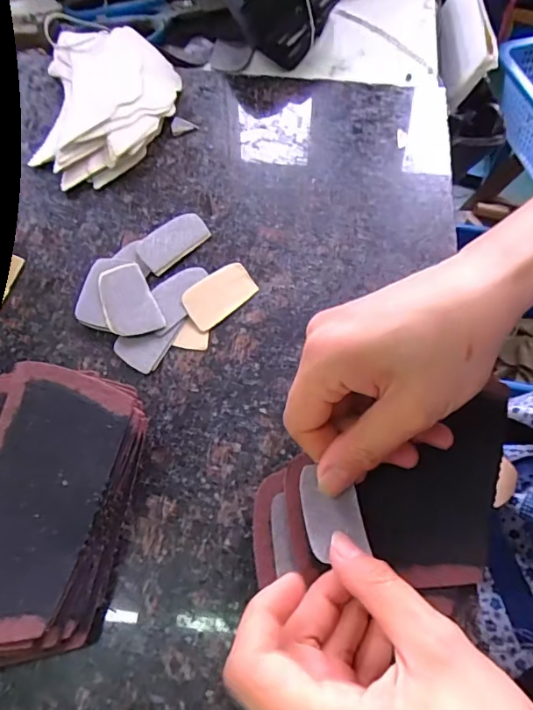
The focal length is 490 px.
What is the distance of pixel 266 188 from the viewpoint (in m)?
0.354

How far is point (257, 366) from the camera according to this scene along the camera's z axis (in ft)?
0.955

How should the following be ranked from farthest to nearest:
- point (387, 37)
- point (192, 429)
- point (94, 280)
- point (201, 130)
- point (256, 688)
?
point (387, 37) > point (201, 130) > point (94, 280) > point (192, 429) > point (256, 688)

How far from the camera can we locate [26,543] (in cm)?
21.9

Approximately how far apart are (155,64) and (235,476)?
33.7 centimetres

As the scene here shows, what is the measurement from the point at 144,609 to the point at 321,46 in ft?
1.596

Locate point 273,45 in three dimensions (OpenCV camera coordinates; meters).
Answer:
(0.006, -0.263, 0.420)

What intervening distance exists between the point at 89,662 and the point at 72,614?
0.029 meters

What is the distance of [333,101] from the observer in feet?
1.303

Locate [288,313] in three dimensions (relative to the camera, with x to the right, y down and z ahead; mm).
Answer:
(14, -26, 307)

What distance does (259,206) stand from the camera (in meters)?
0.346

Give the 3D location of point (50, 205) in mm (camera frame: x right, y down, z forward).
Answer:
(-151, -104, 344)

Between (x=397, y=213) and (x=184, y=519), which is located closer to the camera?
(x=184, y=519)

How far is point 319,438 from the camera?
0.244 meters

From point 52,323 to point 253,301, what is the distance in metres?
0.125

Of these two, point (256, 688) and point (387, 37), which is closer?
point (256, 688)

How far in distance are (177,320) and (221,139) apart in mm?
161

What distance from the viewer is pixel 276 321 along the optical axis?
0.305 meters

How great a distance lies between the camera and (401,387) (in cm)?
21.9

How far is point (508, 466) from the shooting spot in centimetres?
33.5

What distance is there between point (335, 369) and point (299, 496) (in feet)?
0.237

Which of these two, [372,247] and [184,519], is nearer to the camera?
[184,519]

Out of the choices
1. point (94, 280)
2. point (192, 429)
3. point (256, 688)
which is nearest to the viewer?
point (256, 688)
